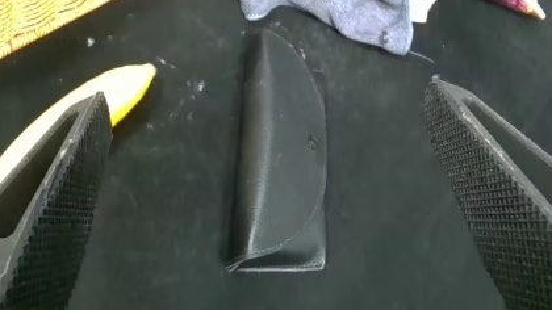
Estimate the black leather pouch at [276, 244]'s real width, not how big it looks in the image.
63 mm

What is the longest dimension of the black leather pouch at [276, 244]?
169 mm

